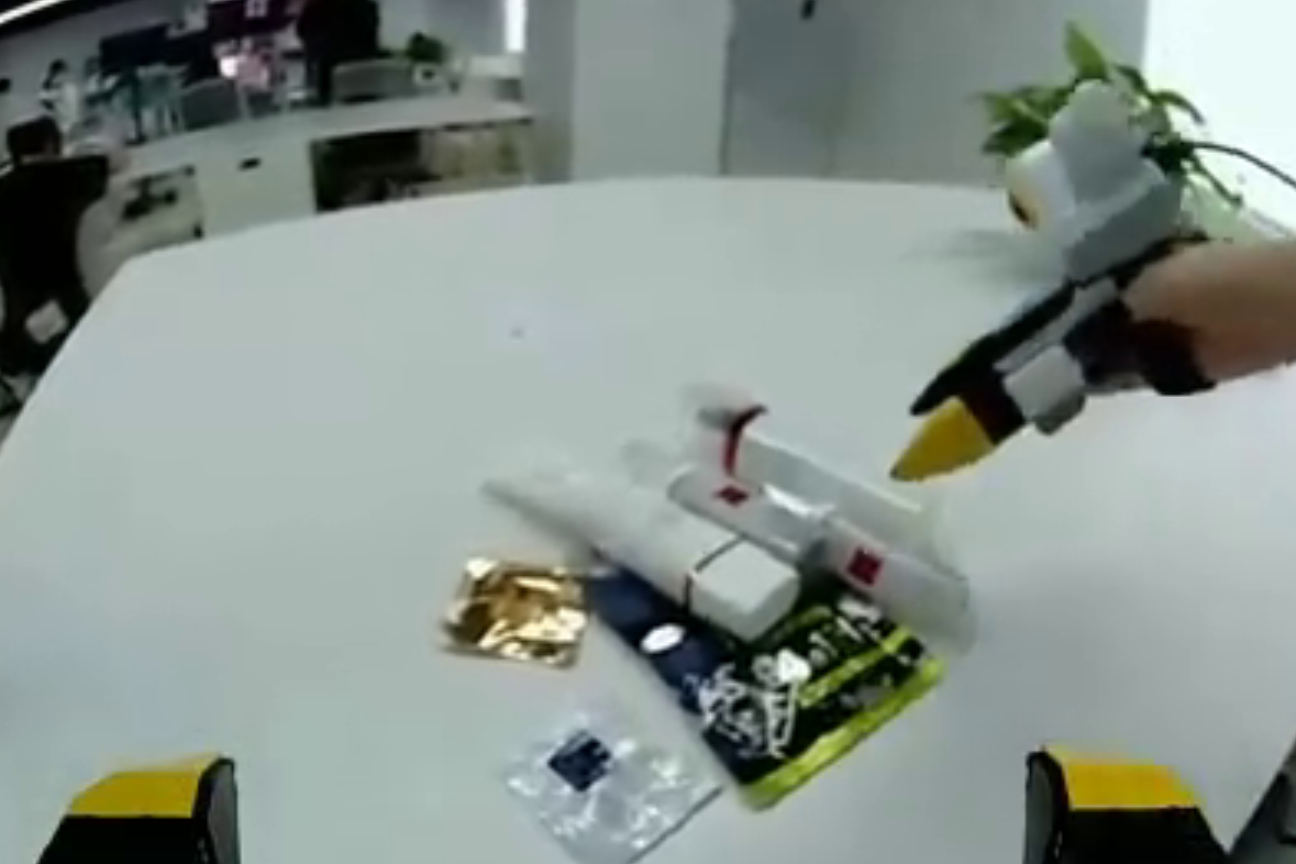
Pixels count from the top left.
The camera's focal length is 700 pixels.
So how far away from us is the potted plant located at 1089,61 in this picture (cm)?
Its depth is about 73.2 cm.
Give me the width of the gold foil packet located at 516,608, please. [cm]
Something like 6.5 cm.
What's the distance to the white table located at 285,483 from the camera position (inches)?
Maybe 15.8 in.
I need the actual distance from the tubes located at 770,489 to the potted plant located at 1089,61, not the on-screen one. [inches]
I get 38.0 in.
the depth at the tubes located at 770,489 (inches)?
Estimated at 13.9 in.
